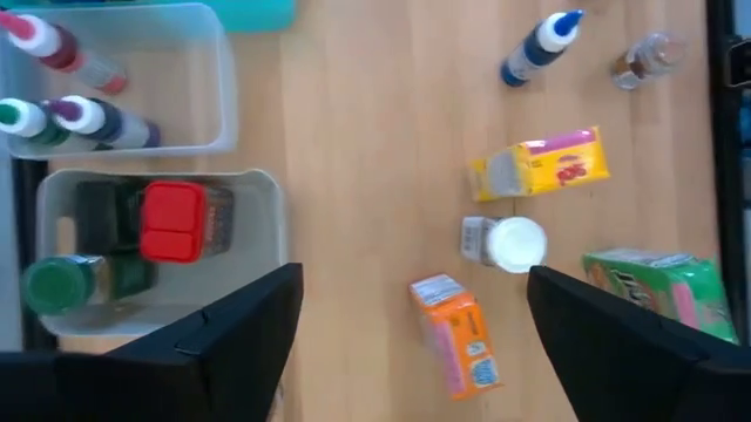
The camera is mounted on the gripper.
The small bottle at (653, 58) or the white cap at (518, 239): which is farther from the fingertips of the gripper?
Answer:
the small bottle
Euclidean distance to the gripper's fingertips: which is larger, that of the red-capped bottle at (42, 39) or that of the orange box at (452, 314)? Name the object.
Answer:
the red-capped bottle
